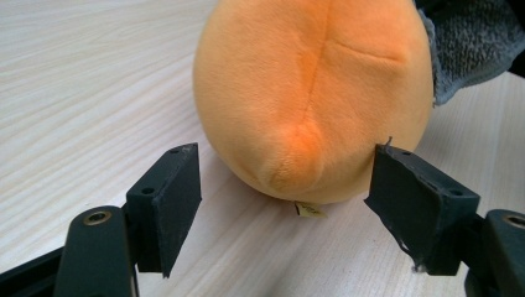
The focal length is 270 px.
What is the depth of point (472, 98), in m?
0.283
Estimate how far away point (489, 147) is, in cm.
22.9
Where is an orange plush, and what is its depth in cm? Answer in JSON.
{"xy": [312, 71], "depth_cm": 9.8}
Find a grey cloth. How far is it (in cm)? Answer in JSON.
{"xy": [476, 40], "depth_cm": 13.8}
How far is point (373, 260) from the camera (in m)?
0.144
